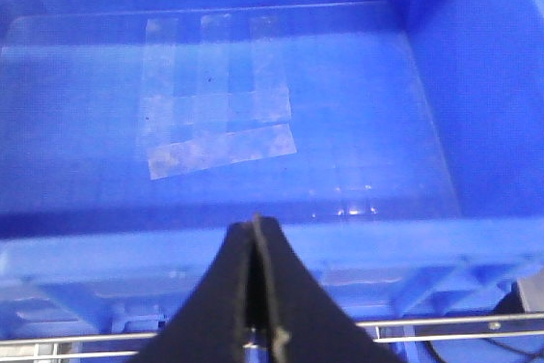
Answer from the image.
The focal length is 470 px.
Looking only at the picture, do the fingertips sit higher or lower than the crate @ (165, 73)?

Lower

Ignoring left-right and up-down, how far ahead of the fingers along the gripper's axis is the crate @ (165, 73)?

32.9 cm

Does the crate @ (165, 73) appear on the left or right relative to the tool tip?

Left

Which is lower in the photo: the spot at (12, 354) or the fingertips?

The spot at (12, 354)

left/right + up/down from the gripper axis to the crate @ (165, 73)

7.6 cm to the left and 3.7 cm down

